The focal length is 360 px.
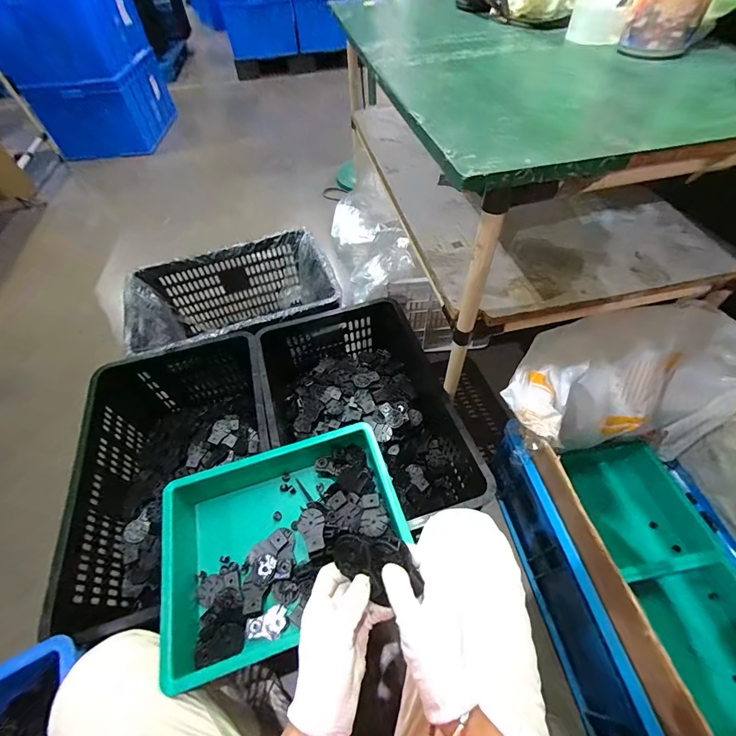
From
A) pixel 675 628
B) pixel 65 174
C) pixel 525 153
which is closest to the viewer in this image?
pixel 525 153

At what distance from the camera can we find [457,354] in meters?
0.64

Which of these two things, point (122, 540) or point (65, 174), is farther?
point (65, 174)

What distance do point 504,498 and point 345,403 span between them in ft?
1.44

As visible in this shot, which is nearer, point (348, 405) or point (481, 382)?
point (348, 405)

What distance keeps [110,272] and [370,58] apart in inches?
54.19

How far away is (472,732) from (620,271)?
0.67m

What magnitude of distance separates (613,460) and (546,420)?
37.3cm

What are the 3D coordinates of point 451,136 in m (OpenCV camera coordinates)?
(0.101, -0.278, 0.431)

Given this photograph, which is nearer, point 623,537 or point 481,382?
point 623,537

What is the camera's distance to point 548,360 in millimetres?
711

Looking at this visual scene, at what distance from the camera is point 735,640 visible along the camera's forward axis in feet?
2.24

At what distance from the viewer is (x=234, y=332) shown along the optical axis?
86.9cm

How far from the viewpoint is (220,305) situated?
118.3cm

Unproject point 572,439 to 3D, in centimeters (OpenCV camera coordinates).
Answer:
(45.5, 15.9, 79.7)

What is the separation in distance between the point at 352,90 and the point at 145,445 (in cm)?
111.6

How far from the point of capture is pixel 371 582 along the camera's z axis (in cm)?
35.1

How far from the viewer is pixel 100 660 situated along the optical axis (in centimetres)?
42.9

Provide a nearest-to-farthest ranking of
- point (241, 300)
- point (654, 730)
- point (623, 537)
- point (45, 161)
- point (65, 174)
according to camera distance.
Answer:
point (654, 730), point (623, 537), point (241, 300), point (45, 161), point (65, 174)

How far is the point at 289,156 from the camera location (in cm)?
179.9

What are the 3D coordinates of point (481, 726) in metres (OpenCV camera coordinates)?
(0.090, 0.286, 0.287)

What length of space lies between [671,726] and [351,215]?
3.608 ft

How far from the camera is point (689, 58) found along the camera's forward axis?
0.57 meters
